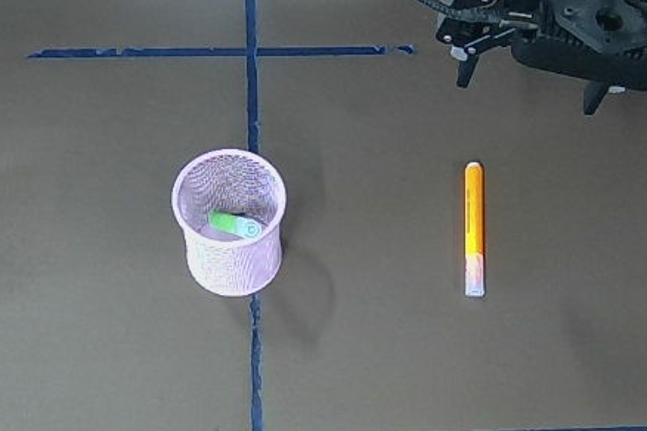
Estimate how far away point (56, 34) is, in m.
0.992
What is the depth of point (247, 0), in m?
1.019
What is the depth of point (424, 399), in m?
0.855
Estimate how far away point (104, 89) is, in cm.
97.3
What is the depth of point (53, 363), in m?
0.852
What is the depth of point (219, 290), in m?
0.884
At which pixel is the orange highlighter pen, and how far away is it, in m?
(473, 179), 0.936 m
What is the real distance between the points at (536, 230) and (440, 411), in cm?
20.0
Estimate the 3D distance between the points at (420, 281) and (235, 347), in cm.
17.3
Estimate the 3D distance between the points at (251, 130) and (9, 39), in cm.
25.9
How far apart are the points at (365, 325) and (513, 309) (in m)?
0.130
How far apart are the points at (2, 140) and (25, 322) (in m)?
0.187
